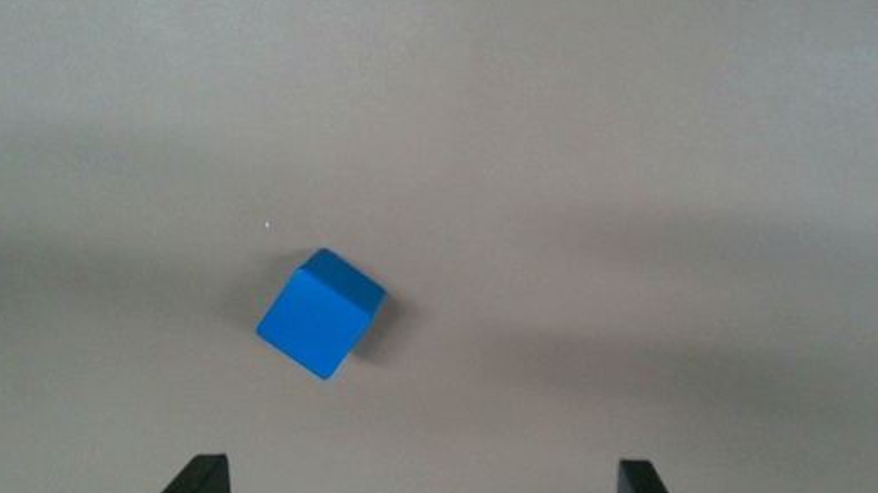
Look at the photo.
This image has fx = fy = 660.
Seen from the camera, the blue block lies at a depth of 36.6 cm.
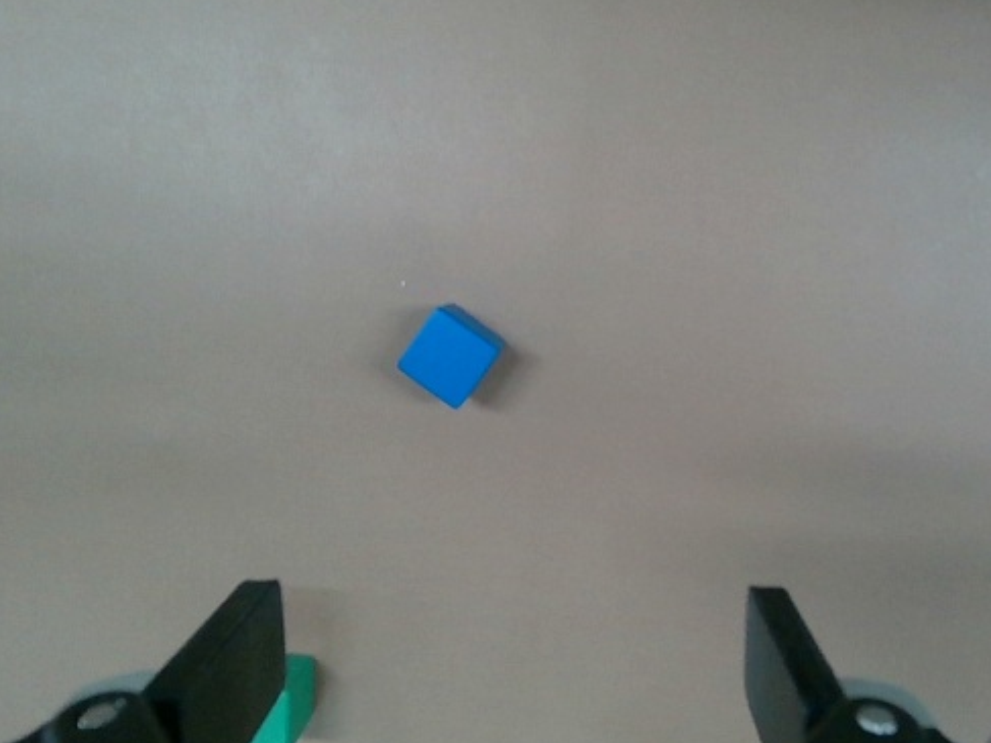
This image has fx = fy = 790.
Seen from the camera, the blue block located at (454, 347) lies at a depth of 51.3 cm.
